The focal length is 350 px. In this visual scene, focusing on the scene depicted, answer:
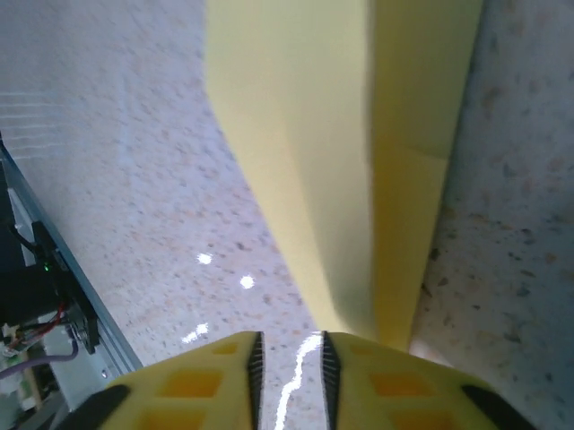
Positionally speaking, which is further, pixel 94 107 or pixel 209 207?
pixel 94 107

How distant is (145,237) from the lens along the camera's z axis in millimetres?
217

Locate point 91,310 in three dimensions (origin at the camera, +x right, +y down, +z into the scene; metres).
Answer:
(-0.210, 0.098, 0.373)

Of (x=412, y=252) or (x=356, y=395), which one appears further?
(x=412, y=252)

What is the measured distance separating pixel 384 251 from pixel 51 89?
314 mm

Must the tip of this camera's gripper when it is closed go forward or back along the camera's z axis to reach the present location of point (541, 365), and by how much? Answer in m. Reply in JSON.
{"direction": "back", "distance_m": 0.018}

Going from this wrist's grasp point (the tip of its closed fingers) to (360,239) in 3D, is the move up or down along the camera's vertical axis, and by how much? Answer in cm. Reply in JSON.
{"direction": "up", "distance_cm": 2.9}

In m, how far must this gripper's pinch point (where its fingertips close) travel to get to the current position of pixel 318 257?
0.03

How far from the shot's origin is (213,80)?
0.430ft

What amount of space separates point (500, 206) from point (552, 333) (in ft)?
0.09

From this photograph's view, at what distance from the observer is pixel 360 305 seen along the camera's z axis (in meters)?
0.11

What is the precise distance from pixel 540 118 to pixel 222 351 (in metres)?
0.08

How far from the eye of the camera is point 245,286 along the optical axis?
15.0cm

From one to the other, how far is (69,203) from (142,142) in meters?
0.20

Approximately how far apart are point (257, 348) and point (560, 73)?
3.33 inches

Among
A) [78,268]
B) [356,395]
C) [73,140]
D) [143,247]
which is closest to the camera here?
[356,395]

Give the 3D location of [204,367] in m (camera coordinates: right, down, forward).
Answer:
(-0.017, 0.030, 0.069)

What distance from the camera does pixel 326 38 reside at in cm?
9.1

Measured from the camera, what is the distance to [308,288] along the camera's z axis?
0.396ft

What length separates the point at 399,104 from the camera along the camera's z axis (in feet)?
0.27

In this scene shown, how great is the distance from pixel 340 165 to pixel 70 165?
0.29m

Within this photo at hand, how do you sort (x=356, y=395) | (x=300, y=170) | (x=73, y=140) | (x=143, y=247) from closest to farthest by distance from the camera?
(x=356, y=395) → (x=300, y=170) → (x=143, y=247) → (x=73, y=140)

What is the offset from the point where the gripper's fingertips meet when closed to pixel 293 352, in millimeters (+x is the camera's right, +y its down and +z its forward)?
(1, 18, 44)

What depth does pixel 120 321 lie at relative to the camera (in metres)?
0.31

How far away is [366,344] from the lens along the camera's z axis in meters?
0.08

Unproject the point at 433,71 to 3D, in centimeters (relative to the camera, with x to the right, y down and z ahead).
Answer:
(3.1, -3.1, 7.4)

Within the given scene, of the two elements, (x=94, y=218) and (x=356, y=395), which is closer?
(x=356, y=395)
